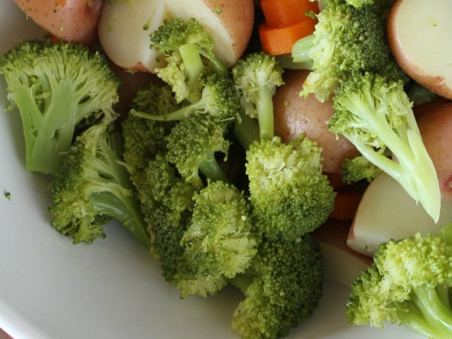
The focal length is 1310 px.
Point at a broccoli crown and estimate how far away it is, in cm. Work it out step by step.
Pixel: (386, 133)
Opposite edges: (347, 79), (439, 213)
Span in pixels = √((439 - 347)² + (213 - 79)²) = 163 px
Real span ≈ 6.0 cm
Distance = focal length × real span / span in pixels = 1310 × 6.0 / 163 = 48.2 cm
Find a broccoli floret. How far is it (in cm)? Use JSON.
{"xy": [424, 291], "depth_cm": 48.0}
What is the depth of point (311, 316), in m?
0.520
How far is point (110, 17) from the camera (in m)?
0.520
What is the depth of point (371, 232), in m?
0.498
